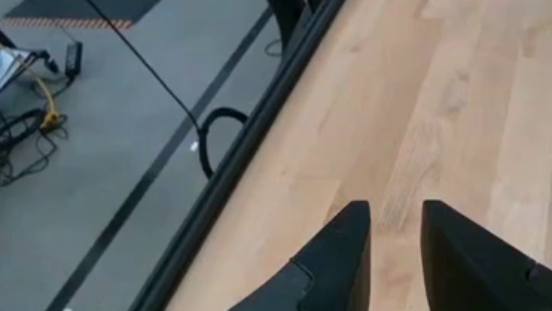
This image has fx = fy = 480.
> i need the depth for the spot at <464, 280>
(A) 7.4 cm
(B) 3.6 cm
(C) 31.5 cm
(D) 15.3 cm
(A)
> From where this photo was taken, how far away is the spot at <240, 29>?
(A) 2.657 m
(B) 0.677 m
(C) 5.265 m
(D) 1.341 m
(A)
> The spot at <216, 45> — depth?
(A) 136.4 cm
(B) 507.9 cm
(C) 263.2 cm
(C)
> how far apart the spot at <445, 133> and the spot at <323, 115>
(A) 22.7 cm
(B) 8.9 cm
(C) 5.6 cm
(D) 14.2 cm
(D)
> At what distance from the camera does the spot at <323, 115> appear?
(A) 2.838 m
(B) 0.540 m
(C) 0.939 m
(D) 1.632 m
(B)
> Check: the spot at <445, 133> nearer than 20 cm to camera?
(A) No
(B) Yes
(A)
